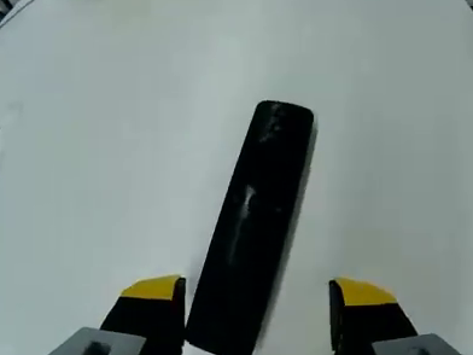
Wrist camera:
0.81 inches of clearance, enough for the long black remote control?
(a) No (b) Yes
a

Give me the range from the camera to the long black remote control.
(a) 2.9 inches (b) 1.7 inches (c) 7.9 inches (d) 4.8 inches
d

